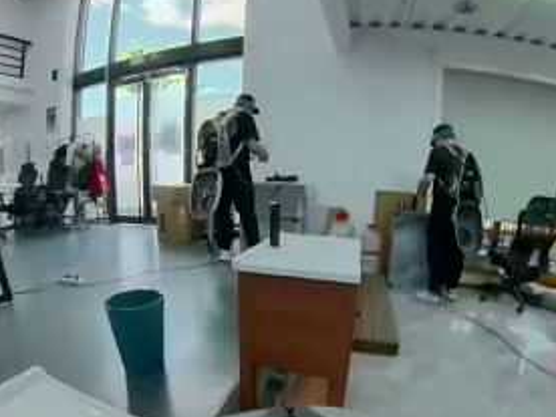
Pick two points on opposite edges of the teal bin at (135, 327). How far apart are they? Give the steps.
True size ≈ 18.4 cm
Edge pixels: (113, 333), (164, 333)
Size in the image = 164 − 113 = 51 px
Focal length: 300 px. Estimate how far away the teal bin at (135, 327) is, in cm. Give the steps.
Distance = focal length × true size ÷ size in the image = 300 × 18.4 ÷ 51 = 108.2 cm
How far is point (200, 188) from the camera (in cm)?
249.7
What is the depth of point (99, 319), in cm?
147.1
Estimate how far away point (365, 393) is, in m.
1.439
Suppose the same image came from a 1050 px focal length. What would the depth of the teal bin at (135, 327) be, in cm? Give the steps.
Distance = focal length × true size ÷ size in the image = 1050 × 18.4 ÷ 51 = 378.8 cm
